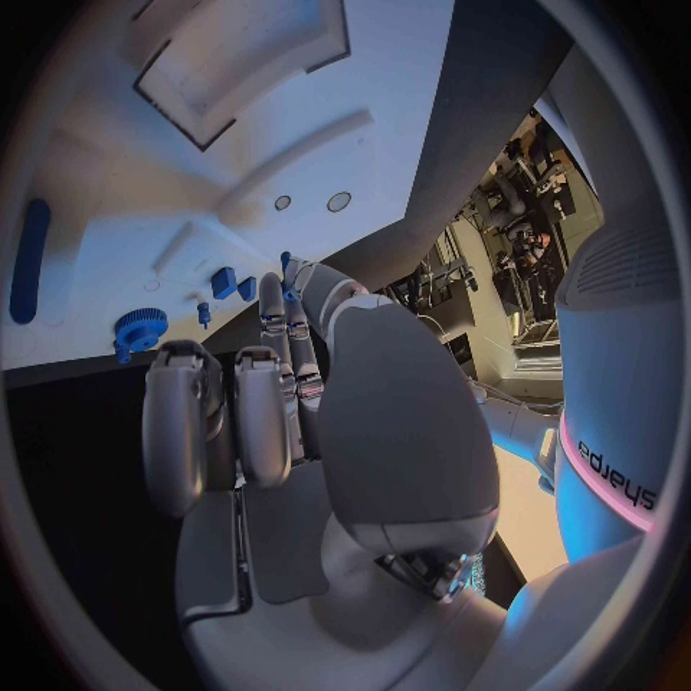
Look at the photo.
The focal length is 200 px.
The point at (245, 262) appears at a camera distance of 16.5 centimeters.
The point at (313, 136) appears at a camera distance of 8.5 centimeters.
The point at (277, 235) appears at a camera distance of 15.3 centimeters.
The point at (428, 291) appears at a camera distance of 139.9 centimeters.
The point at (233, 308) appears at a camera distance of 25.3 centimeters.
